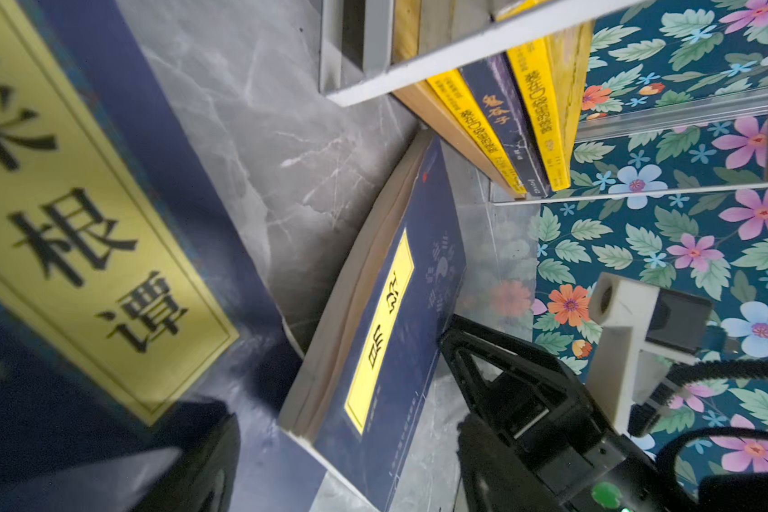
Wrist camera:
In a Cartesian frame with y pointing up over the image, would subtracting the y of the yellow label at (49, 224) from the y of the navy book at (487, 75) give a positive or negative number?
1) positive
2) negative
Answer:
1
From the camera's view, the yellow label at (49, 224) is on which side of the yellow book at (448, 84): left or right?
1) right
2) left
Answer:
2
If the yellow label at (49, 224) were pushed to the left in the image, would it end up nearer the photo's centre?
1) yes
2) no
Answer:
2
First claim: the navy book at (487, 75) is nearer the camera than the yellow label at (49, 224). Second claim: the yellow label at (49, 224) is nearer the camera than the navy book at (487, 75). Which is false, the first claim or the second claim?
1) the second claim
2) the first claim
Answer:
2
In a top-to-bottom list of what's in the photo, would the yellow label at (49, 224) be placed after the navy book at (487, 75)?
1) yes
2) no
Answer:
1
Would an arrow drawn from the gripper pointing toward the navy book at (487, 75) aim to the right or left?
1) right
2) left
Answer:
1
